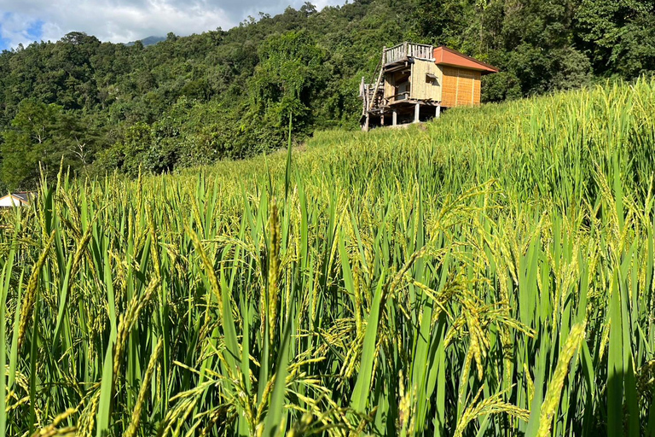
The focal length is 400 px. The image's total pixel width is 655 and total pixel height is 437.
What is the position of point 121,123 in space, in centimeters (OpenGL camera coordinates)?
(-2522, 1164, -4931)

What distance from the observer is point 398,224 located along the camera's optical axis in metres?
1.86

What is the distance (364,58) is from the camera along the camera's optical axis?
4184 cm

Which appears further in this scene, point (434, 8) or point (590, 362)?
point (434, 8)

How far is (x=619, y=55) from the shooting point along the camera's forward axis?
81.6 ft

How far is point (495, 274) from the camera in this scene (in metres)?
1.17

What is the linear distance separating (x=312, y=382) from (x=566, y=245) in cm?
86

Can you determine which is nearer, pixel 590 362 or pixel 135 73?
pixel 590 362

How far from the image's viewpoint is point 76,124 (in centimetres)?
4762

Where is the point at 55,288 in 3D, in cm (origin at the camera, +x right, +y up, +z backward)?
(-84, -22, -124)

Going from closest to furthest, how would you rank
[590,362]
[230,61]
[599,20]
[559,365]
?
[559,365] < [590,362] < [599,20] < [230,61]

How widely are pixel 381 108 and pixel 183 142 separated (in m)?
14.9

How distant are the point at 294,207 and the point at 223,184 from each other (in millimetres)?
2400

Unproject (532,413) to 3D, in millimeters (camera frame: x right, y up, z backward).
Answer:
(307, -292, -603)

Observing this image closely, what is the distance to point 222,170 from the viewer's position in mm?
11398

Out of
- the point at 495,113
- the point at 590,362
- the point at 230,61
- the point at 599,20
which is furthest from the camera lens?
the point at 230,61

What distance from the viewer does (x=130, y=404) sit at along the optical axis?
2.59ft

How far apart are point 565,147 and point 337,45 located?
5387 cm

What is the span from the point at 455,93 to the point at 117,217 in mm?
25327

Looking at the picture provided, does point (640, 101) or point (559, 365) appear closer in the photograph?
point (559, 365)

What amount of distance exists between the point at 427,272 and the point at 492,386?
0.31 meters

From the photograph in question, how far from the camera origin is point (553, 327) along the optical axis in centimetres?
79

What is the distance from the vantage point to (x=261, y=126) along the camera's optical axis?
30.8 meters
